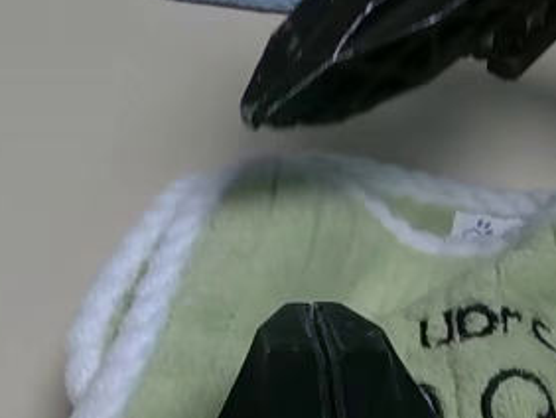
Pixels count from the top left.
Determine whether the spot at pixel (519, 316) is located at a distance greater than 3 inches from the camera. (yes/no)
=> yes
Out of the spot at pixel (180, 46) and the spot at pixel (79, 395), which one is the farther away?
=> the spot at pixel (180, 46)
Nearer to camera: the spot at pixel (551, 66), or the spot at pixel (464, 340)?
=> the spot at pixel (464, 340)
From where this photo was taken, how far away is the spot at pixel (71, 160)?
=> 11.7 inches
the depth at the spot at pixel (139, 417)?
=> 7.0 inches
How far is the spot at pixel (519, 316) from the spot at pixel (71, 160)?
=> 7.1 inches
